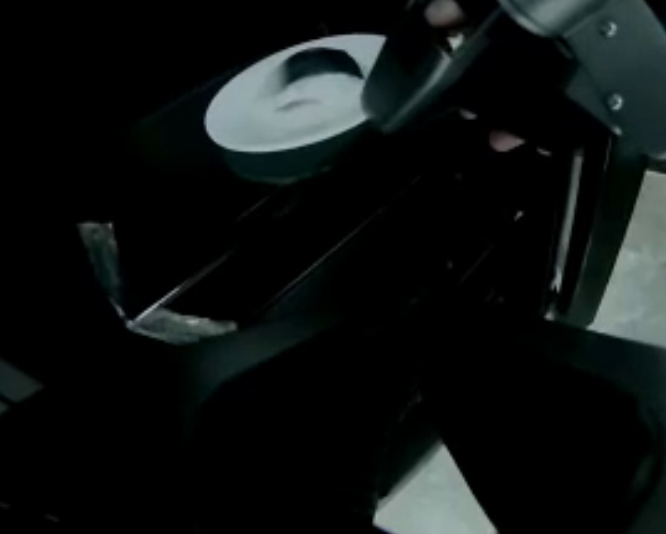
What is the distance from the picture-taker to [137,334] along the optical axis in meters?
0.173

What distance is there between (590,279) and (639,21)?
37.6 cm

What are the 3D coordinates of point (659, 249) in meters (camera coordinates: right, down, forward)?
(0.547, 0.015, 0.514)

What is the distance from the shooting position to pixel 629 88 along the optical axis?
85mm

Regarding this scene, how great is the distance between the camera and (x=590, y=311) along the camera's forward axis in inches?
17.52

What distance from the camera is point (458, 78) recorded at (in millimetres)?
133

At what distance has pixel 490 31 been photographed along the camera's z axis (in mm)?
107

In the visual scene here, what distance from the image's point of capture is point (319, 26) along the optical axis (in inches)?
13.88

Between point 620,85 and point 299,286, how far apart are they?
357 mm

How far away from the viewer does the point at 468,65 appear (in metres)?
0.126

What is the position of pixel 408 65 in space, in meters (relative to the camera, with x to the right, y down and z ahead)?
(0.029, -0.079, 0.133)

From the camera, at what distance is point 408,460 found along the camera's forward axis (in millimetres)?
472

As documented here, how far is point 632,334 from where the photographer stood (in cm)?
48.2

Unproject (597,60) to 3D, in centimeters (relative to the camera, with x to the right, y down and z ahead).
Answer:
(8.4, -6.0, 8.7)
